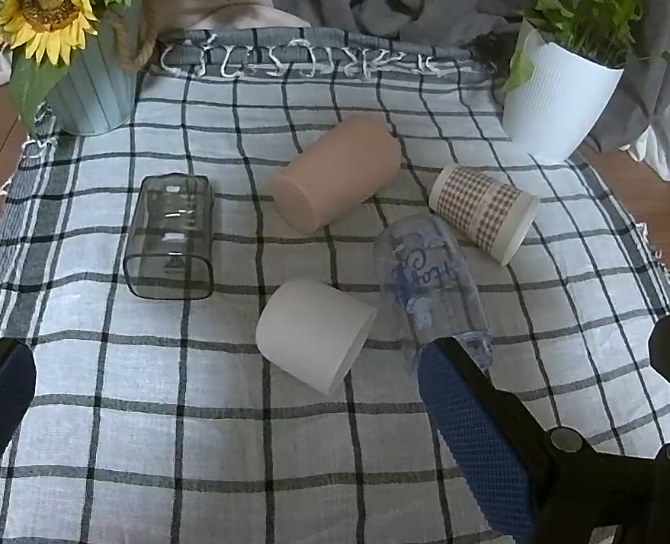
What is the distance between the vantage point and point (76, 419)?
11.17 inches

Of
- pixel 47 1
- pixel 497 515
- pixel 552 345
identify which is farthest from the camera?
pixel 552 345

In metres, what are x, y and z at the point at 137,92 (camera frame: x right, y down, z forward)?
(-0.240, -0.222, 0.511)

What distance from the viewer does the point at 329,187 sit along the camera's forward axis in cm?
39.2

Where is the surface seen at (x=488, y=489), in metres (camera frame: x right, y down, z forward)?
(0.032, 0.043, 0.083)

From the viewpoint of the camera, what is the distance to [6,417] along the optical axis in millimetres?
80

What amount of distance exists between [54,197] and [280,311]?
267mm

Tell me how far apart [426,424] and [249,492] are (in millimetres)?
135

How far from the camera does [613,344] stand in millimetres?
403

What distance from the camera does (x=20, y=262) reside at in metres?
0.342

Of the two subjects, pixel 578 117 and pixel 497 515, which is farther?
pixel 578 117

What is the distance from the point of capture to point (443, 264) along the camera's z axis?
33.7 centimetres

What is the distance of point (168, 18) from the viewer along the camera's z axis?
50.2 cm

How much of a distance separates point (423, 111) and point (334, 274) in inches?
11.46

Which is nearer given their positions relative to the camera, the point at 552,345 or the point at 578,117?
the point at 552,345

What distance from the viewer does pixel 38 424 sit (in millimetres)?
273

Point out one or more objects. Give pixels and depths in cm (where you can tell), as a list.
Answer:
- sunflower vase [87,72]: 38.0 cm
- checked paper cup [481,212]: 40.9 cm
- pink cup [335,173]: 39.5 cm
- smoky square glass [171,237]
- checked cloth [200,462]: 28.9 cm
- clear printed glass [429,290]

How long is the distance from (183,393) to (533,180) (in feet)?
1.484
